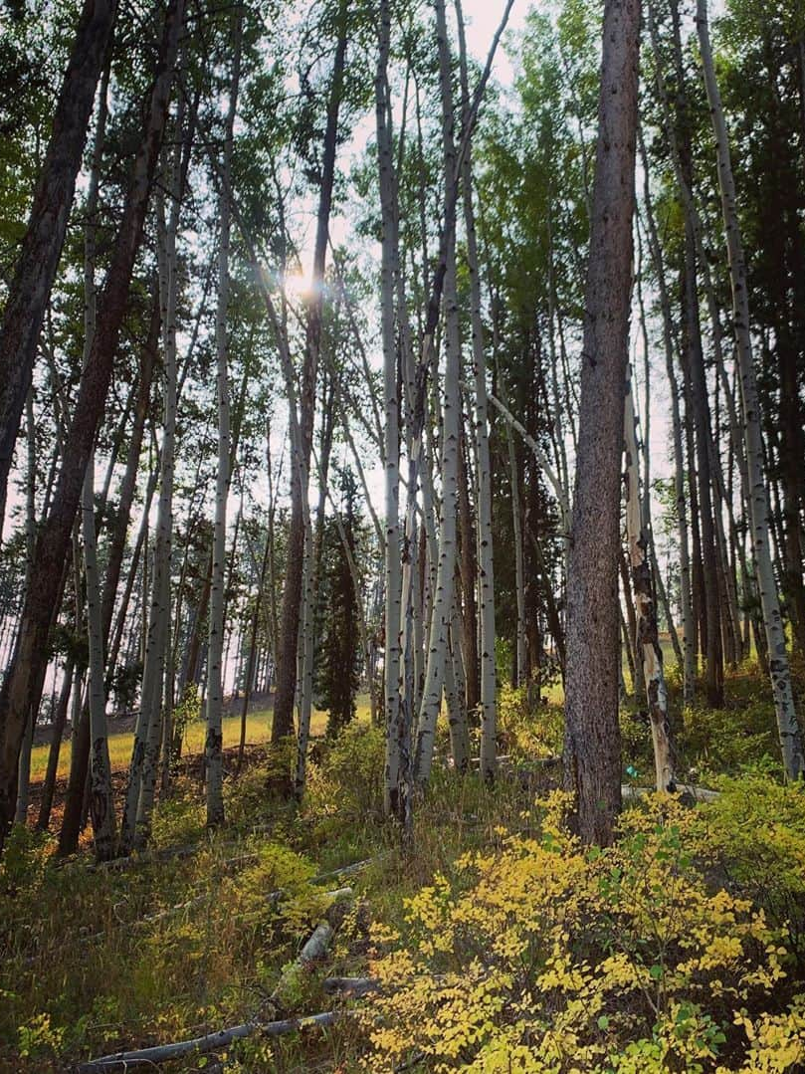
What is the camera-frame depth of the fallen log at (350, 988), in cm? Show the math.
Opposite edges: (322, 985), (378, 989)
Actual size parallel to the image plane ≈ 32.8 cm
Apparent size = √((378 - 322)² + (989 - 985)²) = 56 px
Focal length ≈ 670 px
Depth = focal length × actual size / apparent size = 670 × 32.8 / 56 = 392.4 cm
